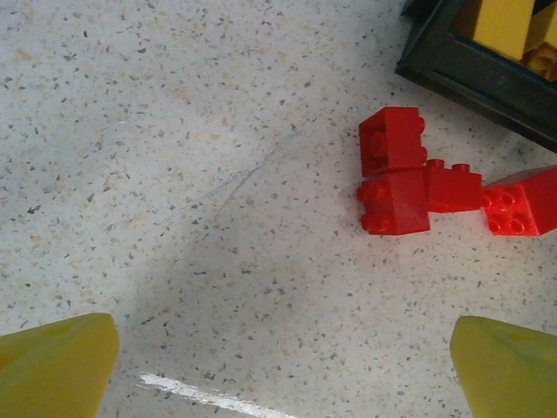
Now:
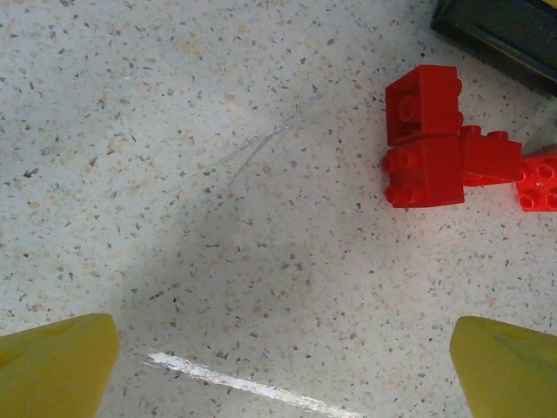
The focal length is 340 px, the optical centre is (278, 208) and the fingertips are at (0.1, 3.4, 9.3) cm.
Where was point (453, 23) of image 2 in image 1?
[415, 69]
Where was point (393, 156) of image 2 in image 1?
[366, 188]
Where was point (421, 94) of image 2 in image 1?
[387, 132]
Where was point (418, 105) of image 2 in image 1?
[385, 142]
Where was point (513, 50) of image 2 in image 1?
[468, 91]
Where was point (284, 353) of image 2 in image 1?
[268, 373]
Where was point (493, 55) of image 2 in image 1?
[452, 95]
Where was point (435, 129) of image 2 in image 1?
[401, 163]
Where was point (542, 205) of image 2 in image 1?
[508, 229]
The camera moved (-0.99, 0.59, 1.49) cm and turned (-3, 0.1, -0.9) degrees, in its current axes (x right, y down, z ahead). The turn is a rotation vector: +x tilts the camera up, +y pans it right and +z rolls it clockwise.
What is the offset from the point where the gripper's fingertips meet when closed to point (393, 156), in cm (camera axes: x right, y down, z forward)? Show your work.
In image 1: (366, 188)
Lens distortion: small
With the camera's turn undone = (366, 188) rotated by (3, -0.1, 0.9) degrees = (366, 171)
Disparity in x = 366 − 393 = -27 px
Pixels from centre = 366 − 278 = 88 px
Depth = (focal length × move right − pixels from centre × move ahead) / disparity = (340 × (-0.99) − 88 × 1.49) / (-27) = (-336.6 − 131.12) / (-27) = -467.72 / (-27) = 17.3 cm
Right of the camera = (x − centre x) × depth / focal length = (393 − 278) × 17.3 / 340 = 5.9 cm
Down from the camera = (y − centre y) × depth / focal length = (156 − 208) × 17.3 / 340 = -2.6 cm
Offset = (right, down, depth) − fingertips = (5.9, -2.6, 17.3) − (0.1, 3.4, 9.3) = (5.8, -6.0, 8.0) cm
Would closing now pinch that exact spot? no
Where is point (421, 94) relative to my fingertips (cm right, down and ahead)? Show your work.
In image 1: (387, 132)
Lens distortion: small
With the camera's turn undone = (387, 132) rotated by (3, -0.1, 0.9) degrees = (389, 115)
Disparity in x = 389 − 421 = -32 px
Pixels from centre = 389 − 278 = 111 px
Depth = (focal length × move right − pixels from centre × move ahead) / disparity = (340 × (-0.99) − 111 × 1.49) / (-32) = (-336.6 − 165.39) / (-32) = -501.99 / (-32) = 15.7 cm
Right of the camera = (x − centre x) × depth / focal length = (421 − 278) × 15.7 / 340 = 6.6 cm
Down from the camera = (y − centre y) × depth / focal length = (94 − 208) × 15.7 / 340 = -5.3 cm
Offset = (right, down, depth) − fingertips = (6.6, -5.3, 15.7) − (0.1, 3.4, 9.3) = (6.5, -8.7, 6.4) cm
Would closing now pinch that exact spot? no
